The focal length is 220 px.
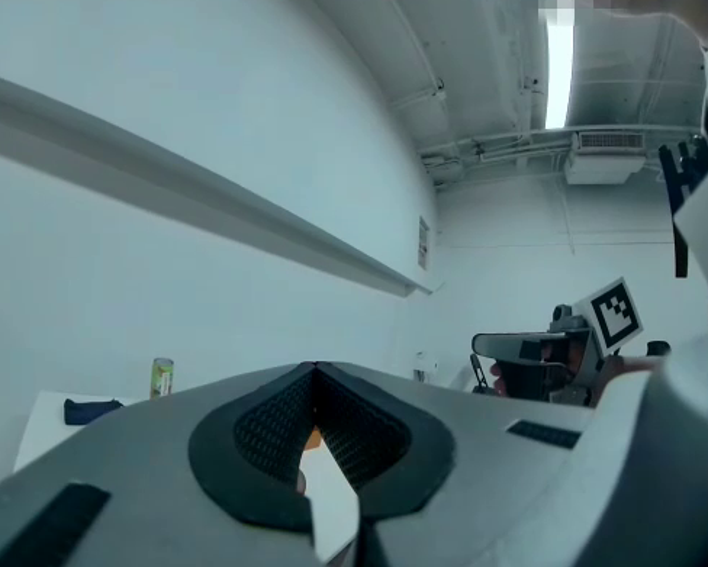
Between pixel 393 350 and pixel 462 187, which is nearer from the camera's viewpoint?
pixel 393 350

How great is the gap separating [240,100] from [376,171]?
1060 millimetres

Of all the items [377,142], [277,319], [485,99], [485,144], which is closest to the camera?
[277,319]

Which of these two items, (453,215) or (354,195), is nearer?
(354,195)

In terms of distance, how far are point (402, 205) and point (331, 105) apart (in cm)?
108.4

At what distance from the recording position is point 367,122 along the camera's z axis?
1340 millimetres

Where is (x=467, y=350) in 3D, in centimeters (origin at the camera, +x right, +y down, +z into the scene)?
(140.7, 83.1, 261.7)

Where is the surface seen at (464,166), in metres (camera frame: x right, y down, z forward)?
(1.607, -1.579, 2.717)

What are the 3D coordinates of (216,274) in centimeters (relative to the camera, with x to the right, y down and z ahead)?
(-50.8, -2.3, 71.7)

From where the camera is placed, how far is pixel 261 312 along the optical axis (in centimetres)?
90.4

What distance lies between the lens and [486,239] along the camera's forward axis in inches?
106.41

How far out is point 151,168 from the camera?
45.8 cm

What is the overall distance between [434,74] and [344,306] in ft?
6.407

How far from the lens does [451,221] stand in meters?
2.966

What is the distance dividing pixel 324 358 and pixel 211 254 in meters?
0.901

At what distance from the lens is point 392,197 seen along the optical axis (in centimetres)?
168.0

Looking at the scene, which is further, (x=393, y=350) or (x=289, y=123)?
(x=393, y=350)

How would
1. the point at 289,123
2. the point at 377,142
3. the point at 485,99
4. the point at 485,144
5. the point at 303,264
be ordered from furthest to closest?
the point at 485,144
the point at 485,99
the point at 377,142
the point at 303,264
the point at 289,123

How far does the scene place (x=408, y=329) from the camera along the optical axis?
8.212ft

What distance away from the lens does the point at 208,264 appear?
683 millimetres

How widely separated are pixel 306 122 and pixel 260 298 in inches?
33.47

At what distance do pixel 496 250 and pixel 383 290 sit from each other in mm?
1761

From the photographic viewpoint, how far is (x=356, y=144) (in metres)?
1.209
